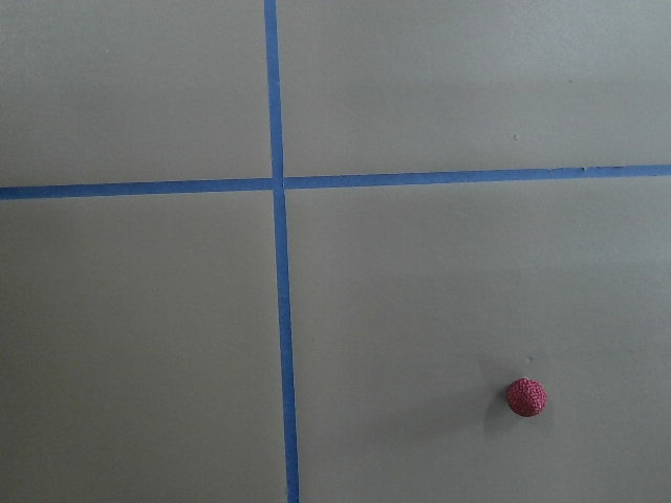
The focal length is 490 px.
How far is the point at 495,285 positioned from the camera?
0.415m

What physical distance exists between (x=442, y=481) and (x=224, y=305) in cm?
23.3

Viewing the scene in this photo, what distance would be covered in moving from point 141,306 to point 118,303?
0.69 inches

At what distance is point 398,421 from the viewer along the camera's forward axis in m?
0.405

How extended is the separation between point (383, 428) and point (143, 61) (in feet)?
1.182

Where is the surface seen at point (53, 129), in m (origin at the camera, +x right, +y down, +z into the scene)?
(-0.227, -0.100, 0.391)

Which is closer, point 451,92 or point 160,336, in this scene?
point 160,336

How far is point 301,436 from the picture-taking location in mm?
398

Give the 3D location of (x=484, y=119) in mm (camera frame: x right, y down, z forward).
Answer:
(128, -115, 419)

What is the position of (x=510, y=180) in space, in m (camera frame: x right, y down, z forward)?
(0.150, -0.063, 0.419)

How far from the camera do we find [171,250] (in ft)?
1.296

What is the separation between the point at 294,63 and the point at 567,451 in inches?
15.83

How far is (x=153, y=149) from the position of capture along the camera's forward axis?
397 mm

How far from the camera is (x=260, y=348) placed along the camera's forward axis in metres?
0.398

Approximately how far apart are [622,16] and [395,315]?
1.101ft

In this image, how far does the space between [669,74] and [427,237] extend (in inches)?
10.49

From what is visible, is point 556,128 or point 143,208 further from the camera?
point 556,128

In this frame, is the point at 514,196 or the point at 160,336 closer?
the point at 160,336

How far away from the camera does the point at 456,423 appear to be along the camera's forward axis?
1.340ft

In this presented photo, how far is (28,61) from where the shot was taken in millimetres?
391

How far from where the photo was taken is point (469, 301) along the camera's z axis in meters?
0.413
